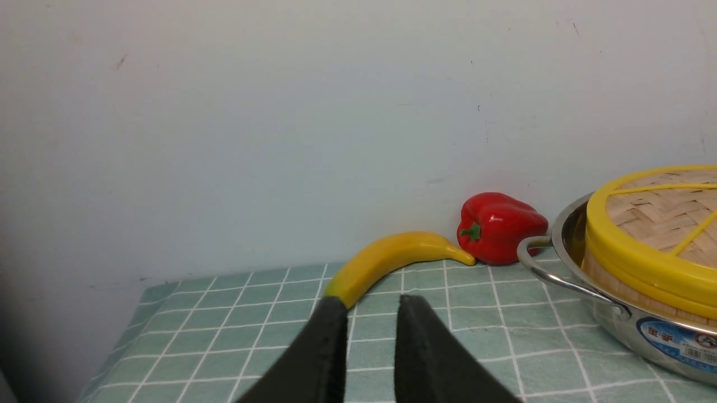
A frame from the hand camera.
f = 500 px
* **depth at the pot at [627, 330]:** 359 millimeters
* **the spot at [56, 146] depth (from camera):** 558 millimeters
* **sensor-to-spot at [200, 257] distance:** 619 millimeters
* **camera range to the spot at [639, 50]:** 505 millimeters
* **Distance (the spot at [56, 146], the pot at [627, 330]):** 579 millimeters
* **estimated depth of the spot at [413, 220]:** 593 millimeters
